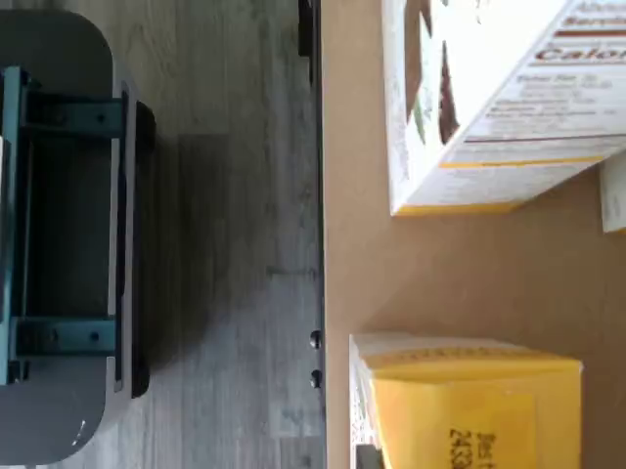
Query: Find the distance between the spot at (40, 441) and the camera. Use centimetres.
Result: 63.4
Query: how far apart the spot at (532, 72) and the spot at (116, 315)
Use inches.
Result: 24.2
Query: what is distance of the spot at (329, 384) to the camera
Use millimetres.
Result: 258
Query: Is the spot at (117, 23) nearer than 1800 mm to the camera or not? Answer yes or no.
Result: yes
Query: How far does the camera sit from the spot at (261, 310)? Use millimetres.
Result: 990
